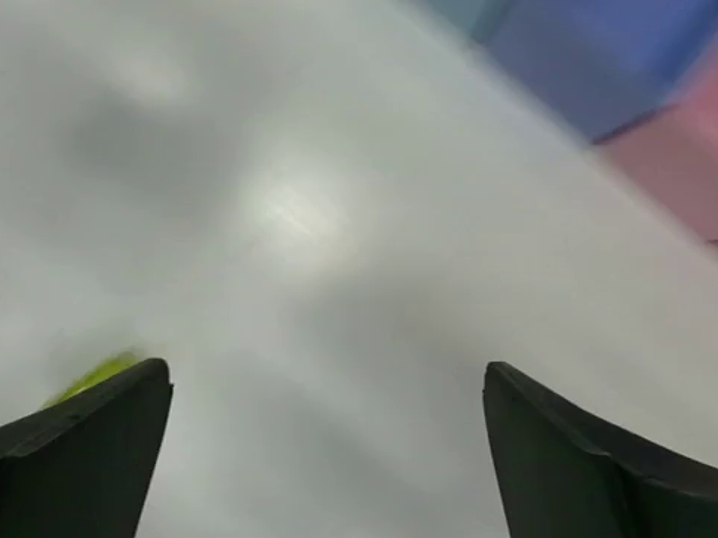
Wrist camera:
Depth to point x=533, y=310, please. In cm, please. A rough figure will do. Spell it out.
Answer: twenty-eight centimetres
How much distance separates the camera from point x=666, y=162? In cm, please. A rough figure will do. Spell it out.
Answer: twenty-seven centimetres
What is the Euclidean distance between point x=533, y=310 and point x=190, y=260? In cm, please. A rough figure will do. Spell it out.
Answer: seventeen centimetres
